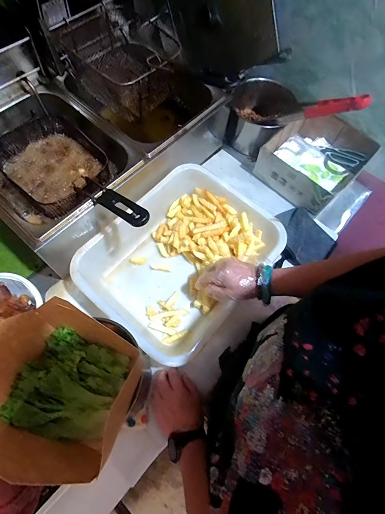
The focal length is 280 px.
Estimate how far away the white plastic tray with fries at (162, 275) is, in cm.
59.4
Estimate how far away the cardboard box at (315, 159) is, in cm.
72.2
